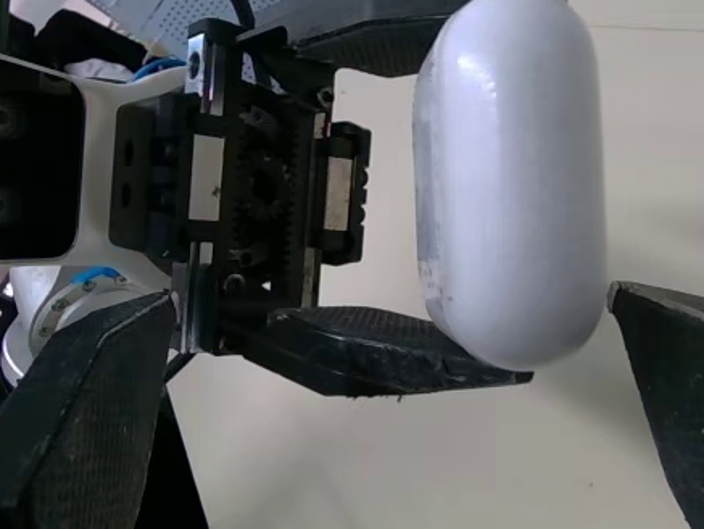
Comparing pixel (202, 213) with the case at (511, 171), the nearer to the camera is the case at (511, 171).
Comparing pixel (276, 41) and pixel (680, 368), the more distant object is pixel (276, 41).
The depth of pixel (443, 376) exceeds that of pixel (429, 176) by 2.0 centimeters.
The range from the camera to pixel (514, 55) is 7.3 centimeters.
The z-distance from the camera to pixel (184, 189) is 13.4 centimeters.
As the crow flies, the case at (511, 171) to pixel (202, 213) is 8.2 centimeters.
